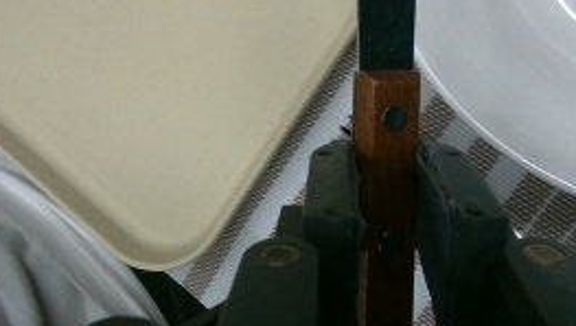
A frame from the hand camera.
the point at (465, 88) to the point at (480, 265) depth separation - 0.076m
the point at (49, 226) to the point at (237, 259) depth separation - 0.045m
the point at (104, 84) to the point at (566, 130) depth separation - 0.090m
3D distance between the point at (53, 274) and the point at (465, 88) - 0.223m
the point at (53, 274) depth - 0.258m
